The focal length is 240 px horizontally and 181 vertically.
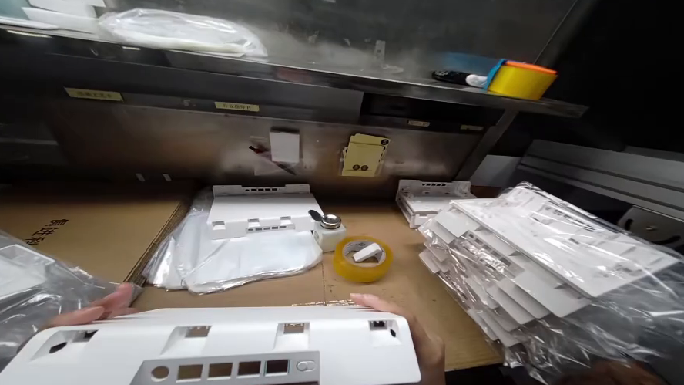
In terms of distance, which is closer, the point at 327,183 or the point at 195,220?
the point at 195,220

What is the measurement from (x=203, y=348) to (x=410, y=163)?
62.7 cm

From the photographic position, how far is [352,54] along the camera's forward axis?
46.1 cm

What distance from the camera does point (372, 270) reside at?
43.3 centimetres

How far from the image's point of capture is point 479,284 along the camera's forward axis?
34.3 centimetres

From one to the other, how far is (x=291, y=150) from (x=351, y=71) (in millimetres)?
231

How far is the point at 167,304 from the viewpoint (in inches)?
14.45

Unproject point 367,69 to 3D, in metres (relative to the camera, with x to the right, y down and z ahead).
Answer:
(0.050, -0.303, 0.481)

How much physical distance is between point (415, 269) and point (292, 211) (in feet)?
1.024

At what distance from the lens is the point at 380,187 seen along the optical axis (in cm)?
70.0

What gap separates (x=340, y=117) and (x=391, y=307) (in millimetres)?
554

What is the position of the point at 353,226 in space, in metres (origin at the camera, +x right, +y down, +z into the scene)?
(0.031, 0.115, 0.604)

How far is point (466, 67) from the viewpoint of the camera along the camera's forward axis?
486 millimetres

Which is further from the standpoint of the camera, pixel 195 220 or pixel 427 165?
pixel 427 165

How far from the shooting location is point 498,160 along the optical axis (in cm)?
80.9

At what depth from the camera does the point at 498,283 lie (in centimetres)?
31.2

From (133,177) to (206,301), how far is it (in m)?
0.440

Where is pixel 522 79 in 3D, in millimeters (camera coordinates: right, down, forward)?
(293, -239, 393)

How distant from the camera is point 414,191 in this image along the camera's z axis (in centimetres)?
66.3

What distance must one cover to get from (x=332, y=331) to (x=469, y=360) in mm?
328

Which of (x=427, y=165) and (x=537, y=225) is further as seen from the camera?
(x=427, y=165)
